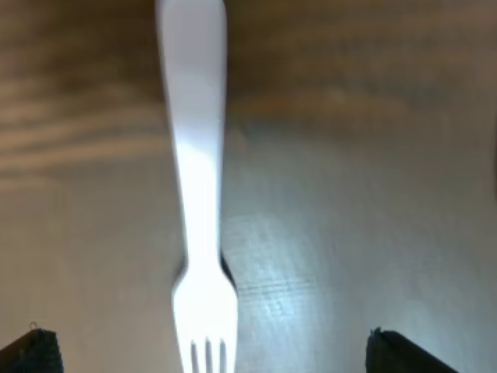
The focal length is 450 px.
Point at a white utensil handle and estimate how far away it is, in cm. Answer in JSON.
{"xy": [191, 2], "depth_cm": 15.7}
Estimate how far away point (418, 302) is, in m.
0.18
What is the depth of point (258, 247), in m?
0.18
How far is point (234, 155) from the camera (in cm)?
17.1
